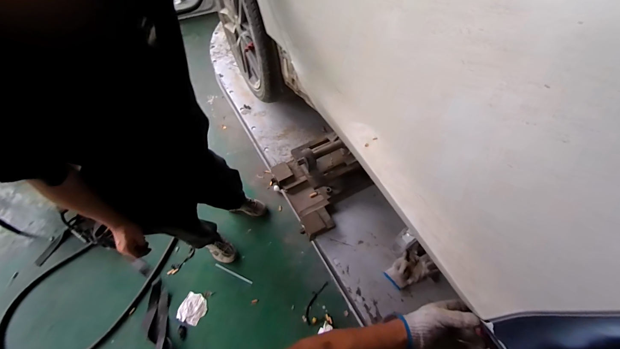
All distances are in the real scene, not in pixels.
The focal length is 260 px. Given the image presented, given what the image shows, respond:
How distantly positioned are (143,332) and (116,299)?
0.250 m

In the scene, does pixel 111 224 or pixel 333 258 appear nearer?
pixel 111 224

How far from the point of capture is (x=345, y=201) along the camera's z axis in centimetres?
109.2

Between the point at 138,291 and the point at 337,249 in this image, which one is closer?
the point at 337,249

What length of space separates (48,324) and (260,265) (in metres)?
1.144

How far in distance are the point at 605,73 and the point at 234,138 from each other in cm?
190.1

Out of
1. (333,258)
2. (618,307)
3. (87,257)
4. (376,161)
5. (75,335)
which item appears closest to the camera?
(618,307)

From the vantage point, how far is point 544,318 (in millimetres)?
338

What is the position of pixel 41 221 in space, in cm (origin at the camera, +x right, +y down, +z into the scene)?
(-172.5, 30.1, 169.8)

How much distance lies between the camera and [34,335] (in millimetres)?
1373

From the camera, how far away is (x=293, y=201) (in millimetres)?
1094

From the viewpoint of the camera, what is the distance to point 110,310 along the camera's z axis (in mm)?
1402

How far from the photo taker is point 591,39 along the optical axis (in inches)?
7.59

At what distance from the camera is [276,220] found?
5.263 ft

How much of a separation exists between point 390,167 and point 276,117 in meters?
0.929

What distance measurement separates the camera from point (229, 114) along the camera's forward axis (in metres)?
2.076

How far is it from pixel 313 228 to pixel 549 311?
71.2 centimetres

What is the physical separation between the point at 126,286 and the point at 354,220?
1306mm

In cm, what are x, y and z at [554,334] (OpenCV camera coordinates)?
(31.2, 20.5, 33.8)

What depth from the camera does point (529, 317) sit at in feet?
1.184

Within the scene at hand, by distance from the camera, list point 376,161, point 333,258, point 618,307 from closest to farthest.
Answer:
point 618,307, point 376,161, point 333,258

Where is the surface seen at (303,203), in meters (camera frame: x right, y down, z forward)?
(-0.027, 0.117, 1.074)

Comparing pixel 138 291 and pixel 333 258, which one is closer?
pixel 333 258
